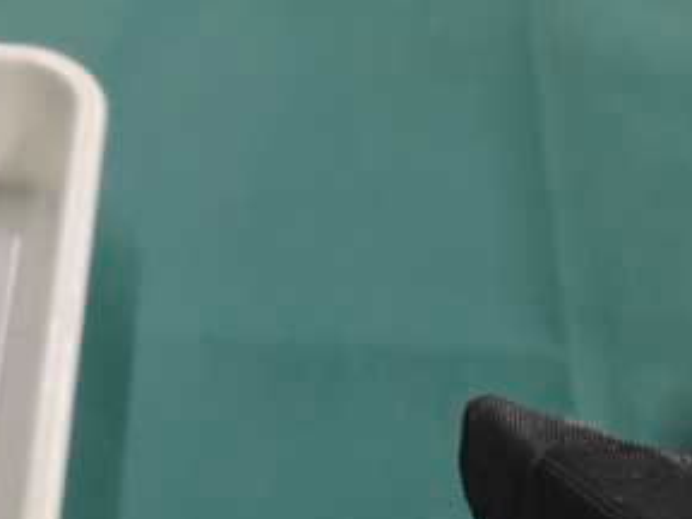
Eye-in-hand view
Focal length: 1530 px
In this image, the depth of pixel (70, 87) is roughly 487mm.
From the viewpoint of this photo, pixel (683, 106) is 575mm away.
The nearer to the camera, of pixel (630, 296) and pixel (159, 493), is pixel (159, 493).
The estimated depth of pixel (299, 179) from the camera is 530mm.
